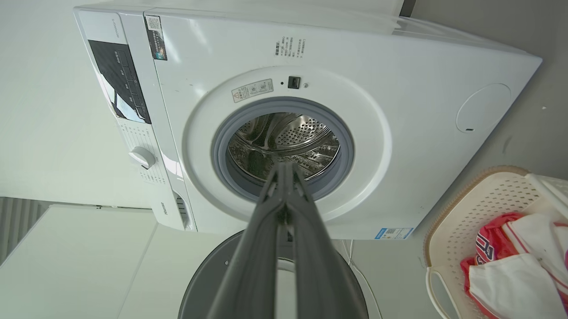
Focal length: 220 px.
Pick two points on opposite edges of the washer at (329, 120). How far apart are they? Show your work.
True span ~ 81.7 cm
Opposite edges: (112, 112), (494, 127)
Apparent span = sqrt((494 - 112)**2 + (127 - 112)**2) = 382 px
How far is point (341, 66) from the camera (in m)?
0.376
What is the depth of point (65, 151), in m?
1.228
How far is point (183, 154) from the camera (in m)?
0.505
